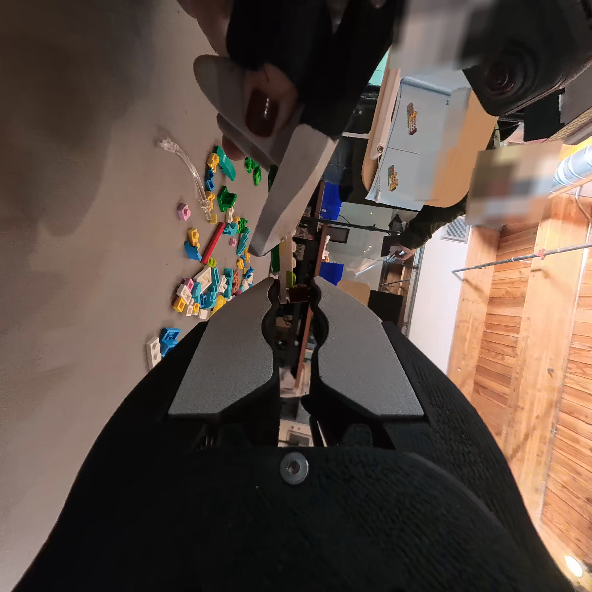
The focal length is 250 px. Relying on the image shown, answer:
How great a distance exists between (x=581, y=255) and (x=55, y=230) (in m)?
3.790

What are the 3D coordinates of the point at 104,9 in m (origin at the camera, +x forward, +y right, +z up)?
(0.092, -0.071, 0.106)

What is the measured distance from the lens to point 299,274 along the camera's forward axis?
1.834m

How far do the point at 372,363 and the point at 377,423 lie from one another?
1.9 cm

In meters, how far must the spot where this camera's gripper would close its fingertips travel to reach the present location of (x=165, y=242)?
0.085

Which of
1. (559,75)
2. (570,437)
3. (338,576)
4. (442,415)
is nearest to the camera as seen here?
(338,576)

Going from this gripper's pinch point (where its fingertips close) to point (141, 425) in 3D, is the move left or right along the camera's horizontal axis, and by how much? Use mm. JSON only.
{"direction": "left", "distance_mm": 38}

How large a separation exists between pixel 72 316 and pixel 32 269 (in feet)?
0.081

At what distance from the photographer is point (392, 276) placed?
13.619 feet

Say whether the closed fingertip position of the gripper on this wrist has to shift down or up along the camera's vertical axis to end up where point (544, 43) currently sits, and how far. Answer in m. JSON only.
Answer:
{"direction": "up", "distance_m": 0.094}

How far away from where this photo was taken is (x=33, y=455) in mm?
96

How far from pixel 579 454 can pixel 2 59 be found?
373.8 cm

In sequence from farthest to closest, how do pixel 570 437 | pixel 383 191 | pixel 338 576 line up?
pixel 570 437 → pixel 383 191 → pixel 338 576

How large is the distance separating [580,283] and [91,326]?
376.8 cm

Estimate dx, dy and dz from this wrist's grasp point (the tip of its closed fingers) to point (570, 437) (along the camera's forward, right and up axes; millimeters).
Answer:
(2194, 2581, -1346)

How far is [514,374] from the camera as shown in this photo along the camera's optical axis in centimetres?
260.6

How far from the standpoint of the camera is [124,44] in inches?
4.02

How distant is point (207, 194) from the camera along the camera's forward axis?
19.1 cm

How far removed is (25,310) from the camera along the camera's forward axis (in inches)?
3.31

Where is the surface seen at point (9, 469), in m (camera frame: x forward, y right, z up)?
(0.089, -0.102, -0.062)

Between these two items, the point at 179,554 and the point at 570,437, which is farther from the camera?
the point at 570,437

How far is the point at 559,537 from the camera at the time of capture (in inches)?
89.76

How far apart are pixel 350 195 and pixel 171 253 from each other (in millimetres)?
1519

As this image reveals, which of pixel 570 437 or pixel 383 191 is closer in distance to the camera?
pixel 383 191

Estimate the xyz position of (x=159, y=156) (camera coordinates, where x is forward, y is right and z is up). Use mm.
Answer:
(135, -74, 76)

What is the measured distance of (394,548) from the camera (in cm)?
4.0
